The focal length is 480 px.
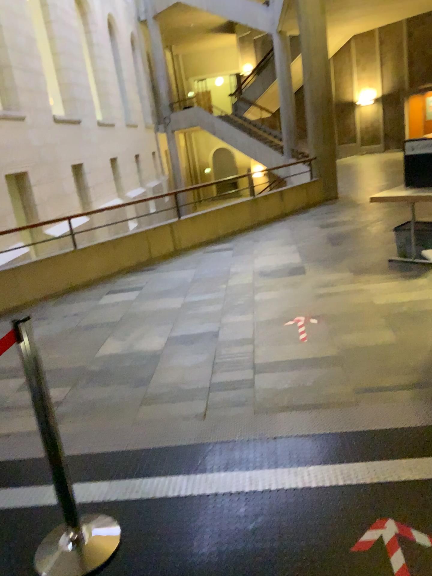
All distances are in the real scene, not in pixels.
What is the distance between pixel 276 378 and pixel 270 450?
2.65ft

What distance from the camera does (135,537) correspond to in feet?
6.48

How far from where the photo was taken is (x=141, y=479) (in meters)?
2.34

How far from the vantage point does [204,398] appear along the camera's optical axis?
311 cm

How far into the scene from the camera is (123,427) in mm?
2871

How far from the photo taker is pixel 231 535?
1916mm

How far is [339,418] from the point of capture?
265 cm

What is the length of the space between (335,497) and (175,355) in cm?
199

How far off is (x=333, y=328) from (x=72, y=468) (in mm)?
2271

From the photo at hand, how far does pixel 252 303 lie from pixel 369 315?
3.67ft

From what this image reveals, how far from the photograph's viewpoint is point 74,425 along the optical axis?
2.95 m

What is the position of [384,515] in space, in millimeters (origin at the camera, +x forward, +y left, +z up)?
(1897, -672, -925)

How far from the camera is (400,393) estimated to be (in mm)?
2799

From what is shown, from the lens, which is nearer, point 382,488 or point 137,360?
point 382,488

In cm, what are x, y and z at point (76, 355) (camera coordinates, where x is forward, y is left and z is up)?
(413, 119, -64)

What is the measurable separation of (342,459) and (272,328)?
1799 mm

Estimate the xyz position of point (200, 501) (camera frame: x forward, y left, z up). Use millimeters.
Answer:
(2148, 66, -987)

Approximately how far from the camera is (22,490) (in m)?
2.43

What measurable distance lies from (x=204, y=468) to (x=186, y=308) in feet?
8.27
